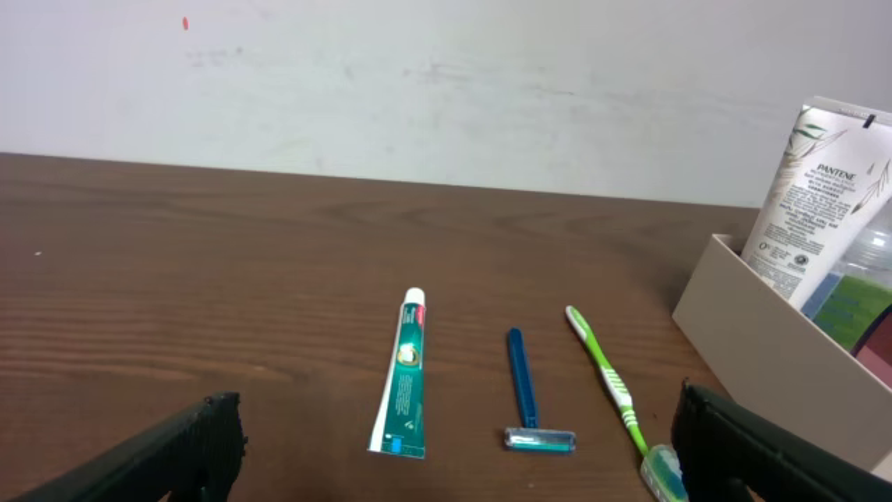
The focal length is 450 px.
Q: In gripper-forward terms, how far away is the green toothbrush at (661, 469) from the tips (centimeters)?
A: around 11.1 cm
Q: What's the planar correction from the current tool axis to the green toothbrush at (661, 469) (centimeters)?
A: right by 12.5 cm and down by 15.9 cm
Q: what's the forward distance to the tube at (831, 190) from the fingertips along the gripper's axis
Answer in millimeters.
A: around 215 mm
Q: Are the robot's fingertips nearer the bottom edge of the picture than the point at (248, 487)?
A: no
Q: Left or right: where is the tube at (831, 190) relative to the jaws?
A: right
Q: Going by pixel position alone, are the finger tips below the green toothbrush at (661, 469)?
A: no
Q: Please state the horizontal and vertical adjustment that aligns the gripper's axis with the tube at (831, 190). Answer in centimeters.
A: right by 25.4 cm and down by 2.2 cm
